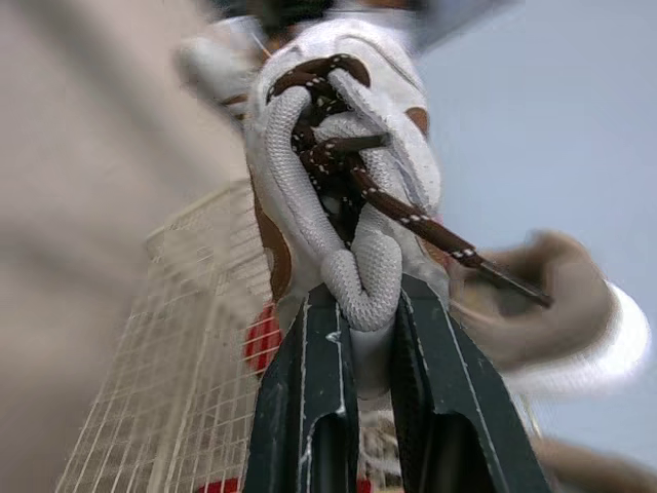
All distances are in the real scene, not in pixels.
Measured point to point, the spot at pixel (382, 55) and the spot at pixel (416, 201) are 5.6 cm apart.
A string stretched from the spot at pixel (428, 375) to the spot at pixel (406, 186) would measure 4.2 cm.
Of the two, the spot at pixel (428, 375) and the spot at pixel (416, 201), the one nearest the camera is the spot at pixel (428, 375).
